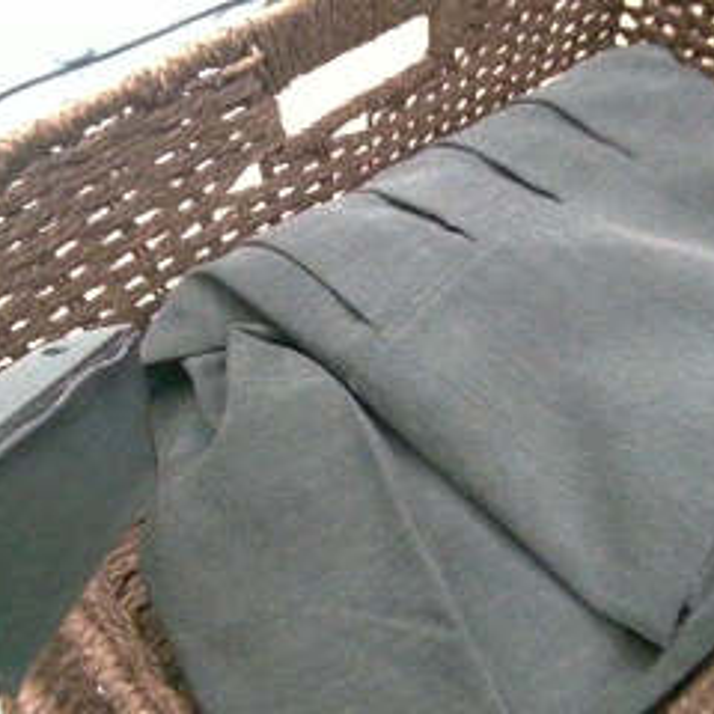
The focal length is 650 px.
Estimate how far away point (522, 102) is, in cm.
29.0
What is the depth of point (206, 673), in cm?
17.5
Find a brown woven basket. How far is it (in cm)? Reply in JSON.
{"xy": [37, 245], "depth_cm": 20.2}
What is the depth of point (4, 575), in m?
0.064
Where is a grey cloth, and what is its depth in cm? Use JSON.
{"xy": [474, 370], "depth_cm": 20.7}
